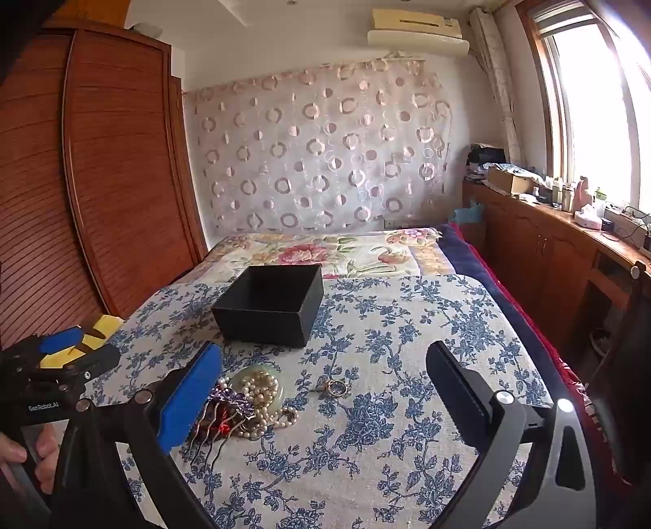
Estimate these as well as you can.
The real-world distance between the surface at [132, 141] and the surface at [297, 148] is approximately 139.1 cm.
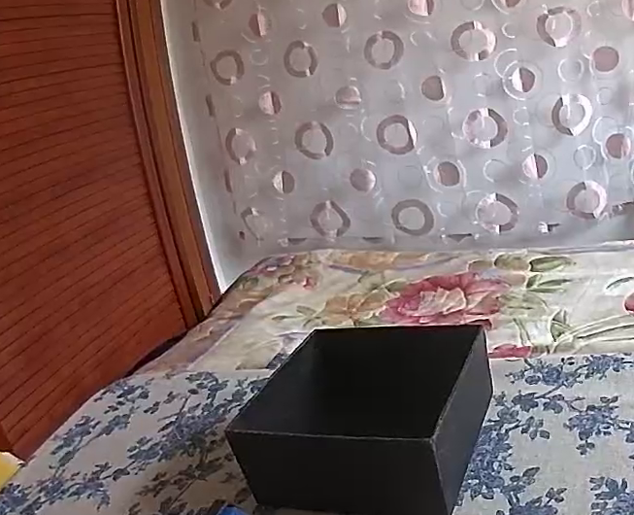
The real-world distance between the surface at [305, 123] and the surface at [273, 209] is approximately 37.6 cm.
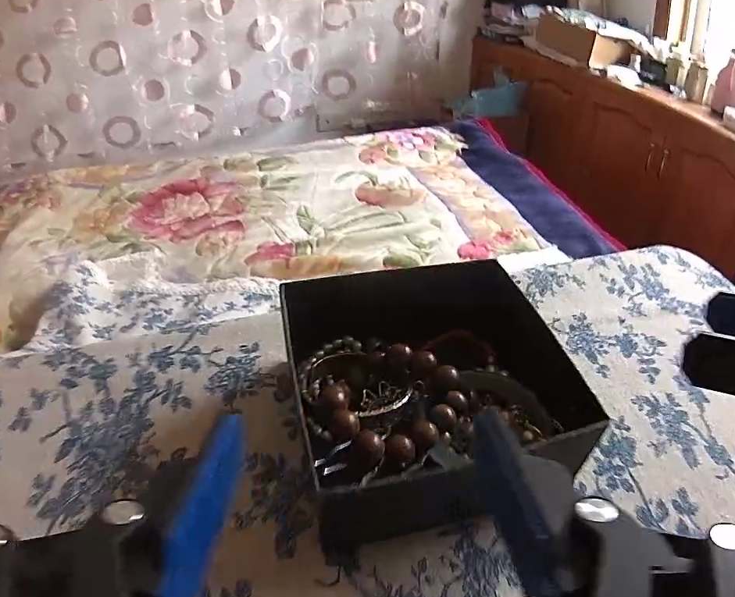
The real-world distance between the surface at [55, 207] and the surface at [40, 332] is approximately 56.5 cm.
